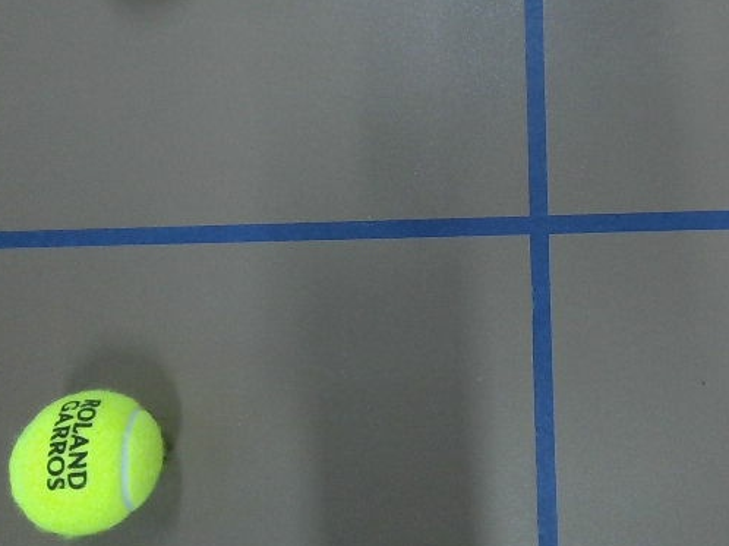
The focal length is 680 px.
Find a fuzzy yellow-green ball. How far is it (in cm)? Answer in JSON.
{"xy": [87, 460], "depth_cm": 31.5}
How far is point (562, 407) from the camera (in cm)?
35.7
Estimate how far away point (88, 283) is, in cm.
38.9
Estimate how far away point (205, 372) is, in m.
0.377
